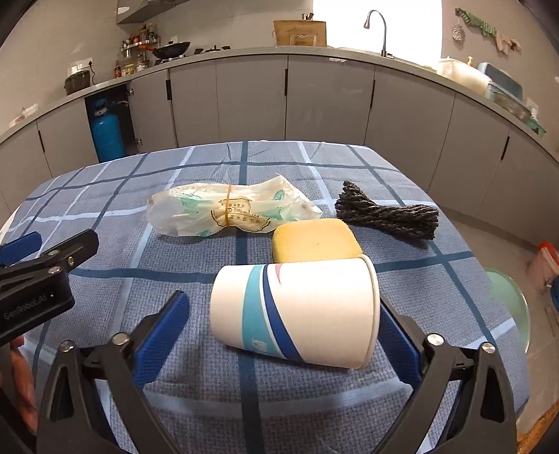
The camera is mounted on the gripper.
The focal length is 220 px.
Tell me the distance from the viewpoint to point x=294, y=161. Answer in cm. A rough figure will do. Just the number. 35
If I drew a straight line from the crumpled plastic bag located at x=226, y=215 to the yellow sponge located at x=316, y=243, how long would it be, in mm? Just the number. 85
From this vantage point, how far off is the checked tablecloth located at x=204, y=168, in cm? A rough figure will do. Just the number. 32
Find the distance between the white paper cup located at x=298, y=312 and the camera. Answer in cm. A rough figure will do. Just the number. 10
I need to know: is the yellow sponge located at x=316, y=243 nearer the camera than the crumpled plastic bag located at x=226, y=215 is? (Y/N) Y
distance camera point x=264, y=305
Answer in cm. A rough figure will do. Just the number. 11
